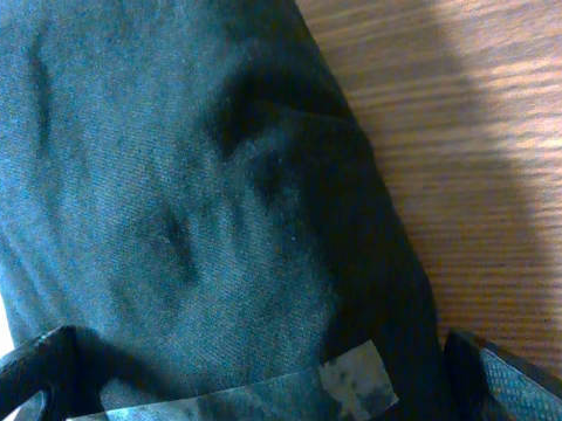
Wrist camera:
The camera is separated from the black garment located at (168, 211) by 3.4 inches.
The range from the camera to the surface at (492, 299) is 3.9 inches.
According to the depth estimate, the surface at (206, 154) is 3.4 inches from the camera.
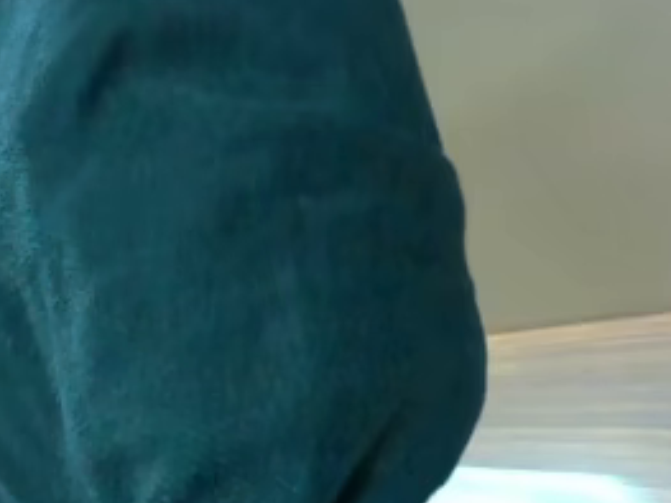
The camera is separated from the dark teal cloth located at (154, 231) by 3.8 inches.
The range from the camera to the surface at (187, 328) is 3.5 inches.
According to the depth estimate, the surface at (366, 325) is 3.5 inches from the camera.
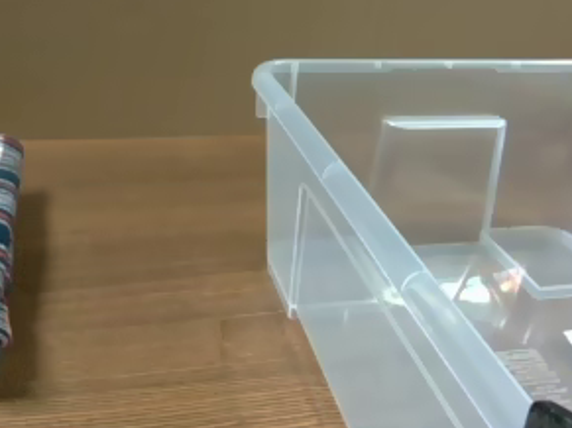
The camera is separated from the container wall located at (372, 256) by 8.5 inches.
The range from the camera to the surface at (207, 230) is 18.7 inches.
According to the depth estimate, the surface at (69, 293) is 15.4 inches from the camera.
